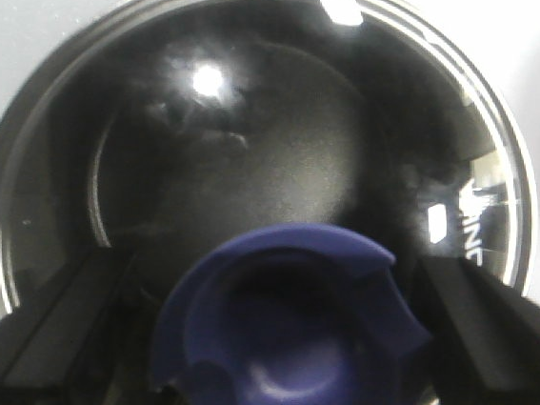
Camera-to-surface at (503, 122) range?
6 inches
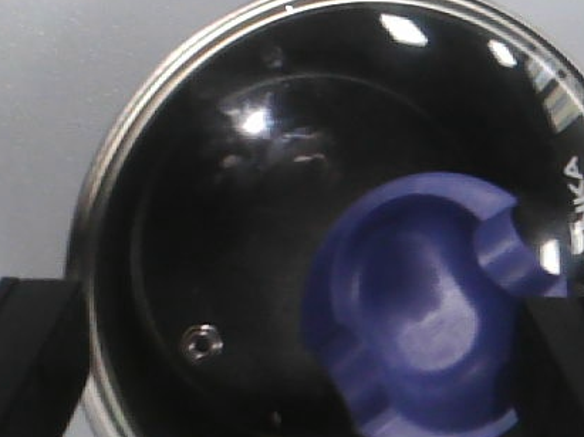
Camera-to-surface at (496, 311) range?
6 inches
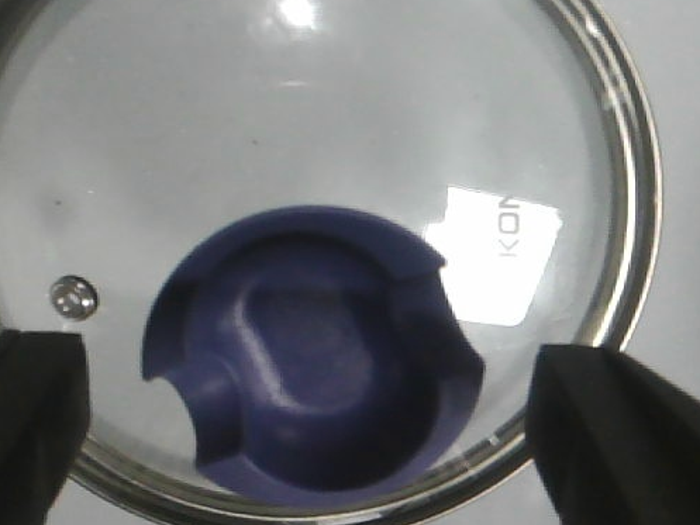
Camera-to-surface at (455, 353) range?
5 inches
